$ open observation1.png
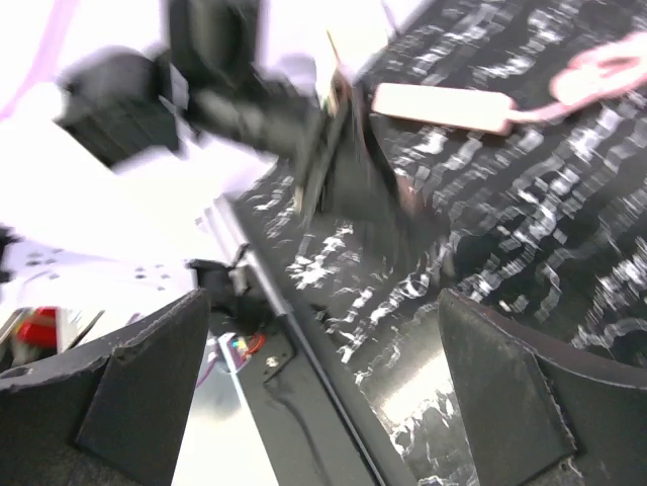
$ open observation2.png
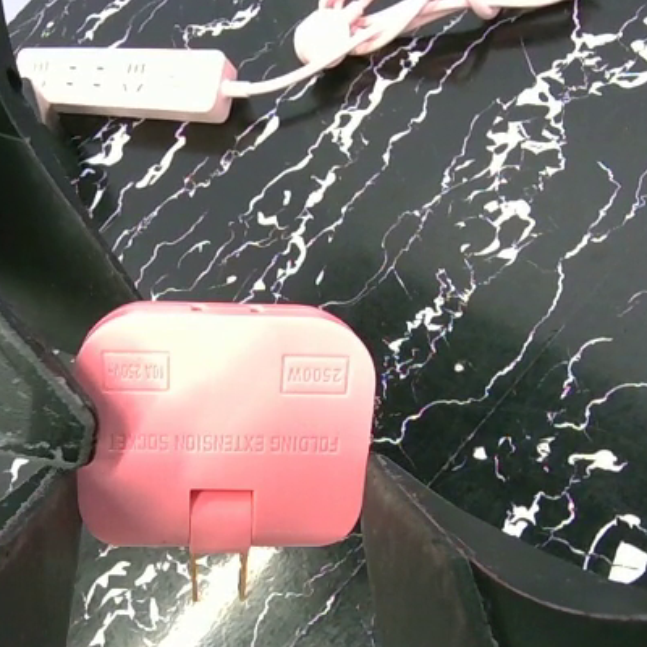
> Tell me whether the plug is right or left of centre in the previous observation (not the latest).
Right.
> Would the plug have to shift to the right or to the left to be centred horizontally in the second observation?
Right.
